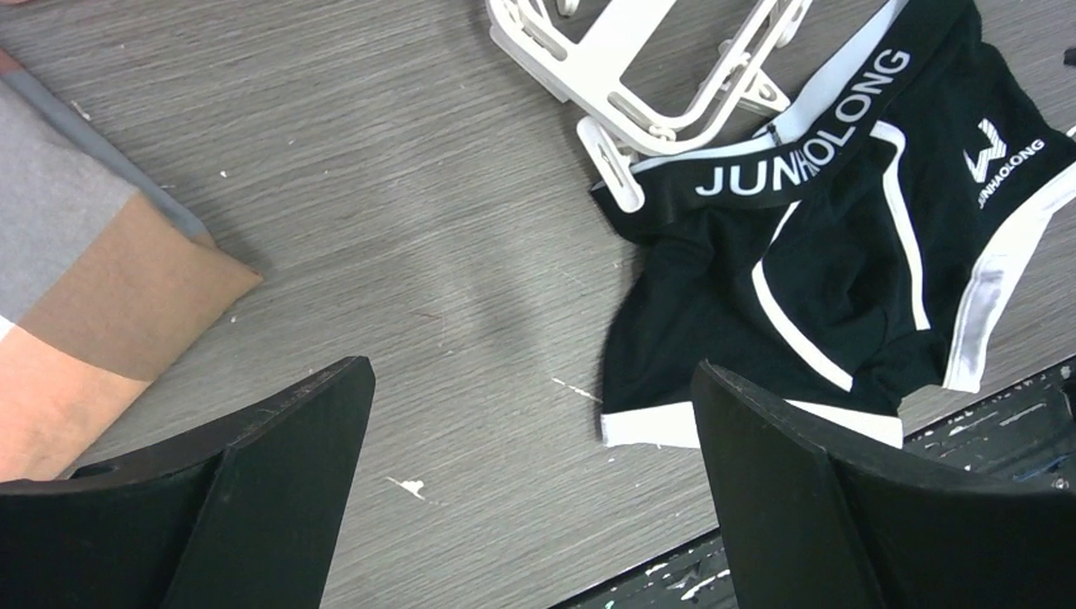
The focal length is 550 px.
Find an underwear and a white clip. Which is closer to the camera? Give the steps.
Underwear: pixel (841, 234), depth ~ 33.2 cm
White clip: pixel (610, 159), depth ~ 28.0 cm
Depths: 28.0 < 33.2
Closer: white clip
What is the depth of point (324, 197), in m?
0.281
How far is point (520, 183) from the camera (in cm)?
30.0
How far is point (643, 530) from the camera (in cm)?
32.5
